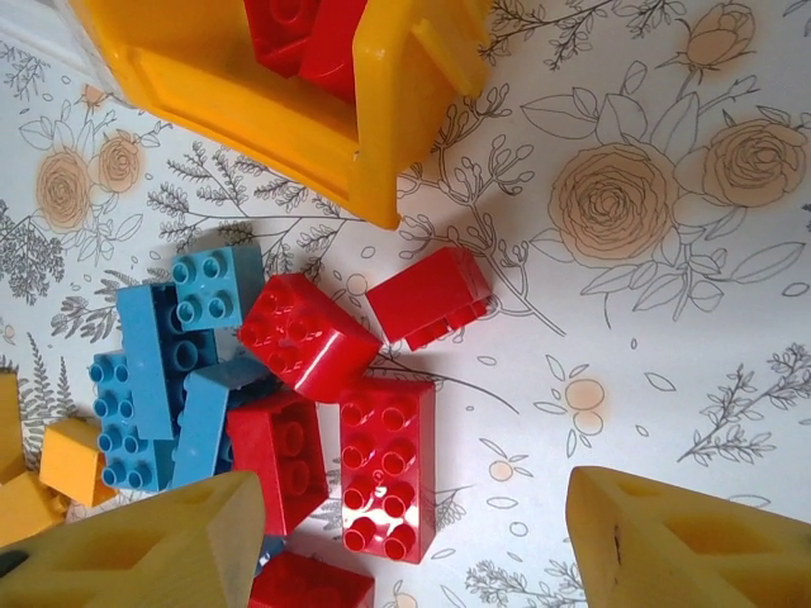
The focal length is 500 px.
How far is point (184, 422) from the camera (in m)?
0.194
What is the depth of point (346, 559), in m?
0.211
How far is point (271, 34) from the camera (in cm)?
17.4
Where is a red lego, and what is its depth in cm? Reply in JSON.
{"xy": [440, 294], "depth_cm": 15.4}
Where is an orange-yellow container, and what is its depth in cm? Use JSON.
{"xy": [179, 56], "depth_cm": 17.4}
